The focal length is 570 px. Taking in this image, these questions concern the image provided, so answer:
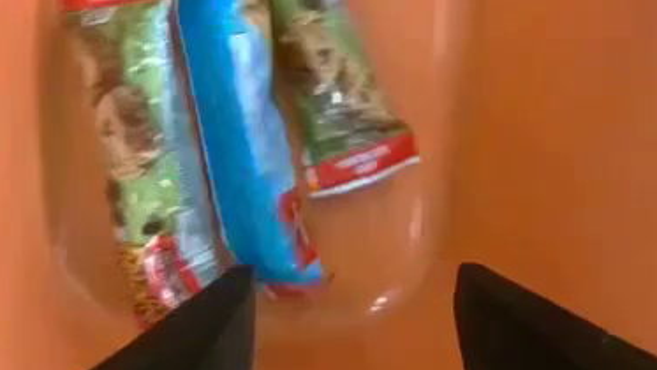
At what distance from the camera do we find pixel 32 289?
0.594 ft

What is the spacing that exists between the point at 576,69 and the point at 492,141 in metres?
0.047

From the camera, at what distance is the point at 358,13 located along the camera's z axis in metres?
0.223

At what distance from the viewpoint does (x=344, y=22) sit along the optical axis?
211 millimetres

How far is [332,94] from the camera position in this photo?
215 mm

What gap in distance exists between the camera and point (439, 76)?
9.41 inches

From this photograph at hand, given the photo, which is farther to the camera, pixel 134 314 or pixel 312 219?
pixel 312 219

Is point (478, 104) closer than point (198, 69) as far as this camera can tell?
No

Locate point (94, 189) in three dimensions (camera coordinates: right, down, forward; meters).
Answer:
(-0.083, 0.002, 0.198)

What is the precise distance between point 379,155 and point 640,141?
9.3 cm

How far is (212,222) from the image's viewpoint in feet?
0.679

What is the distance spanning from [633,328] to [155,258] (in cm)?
14.7

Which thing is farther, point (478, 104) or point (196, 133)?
point (478, 104)

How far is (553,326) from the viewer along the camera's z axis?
0.254 feet

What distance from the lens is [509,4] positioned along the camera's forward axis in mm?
209

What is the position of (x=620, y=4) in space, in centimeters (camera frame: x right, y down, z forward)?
(8.3, -5.1, 16.7)

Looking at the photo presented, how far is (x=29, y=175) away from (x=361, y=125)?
0.119 meters
